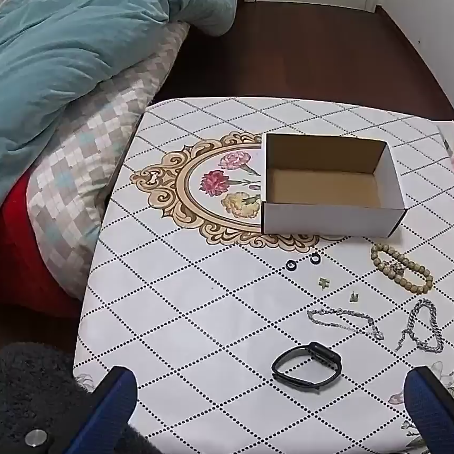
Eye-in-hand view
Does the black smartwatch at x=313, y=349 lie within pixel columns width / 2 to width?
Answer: Yes
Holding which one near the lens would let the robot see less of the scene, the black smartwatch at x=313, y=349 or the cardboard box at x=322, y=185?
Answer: The cardboard box
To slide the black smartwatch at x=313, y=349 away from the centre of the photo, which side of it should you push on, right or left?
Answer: Left
